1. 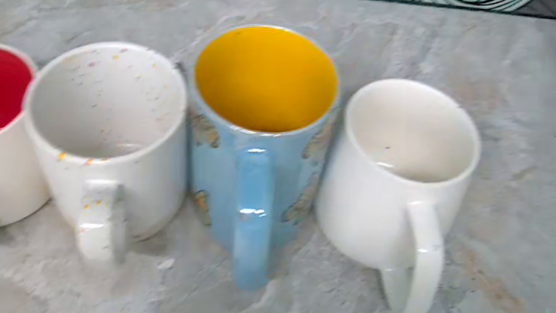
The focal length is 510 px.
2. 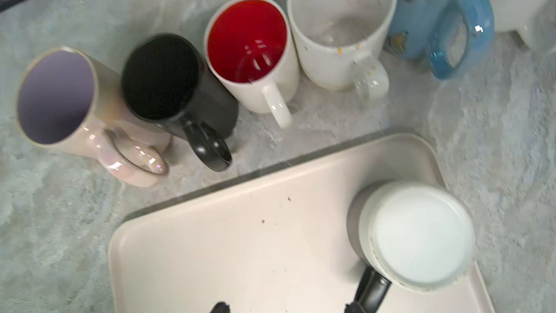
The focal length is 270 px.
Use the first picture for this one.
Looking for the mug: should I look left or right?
right

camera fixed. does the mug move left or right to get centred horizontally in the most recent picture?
right

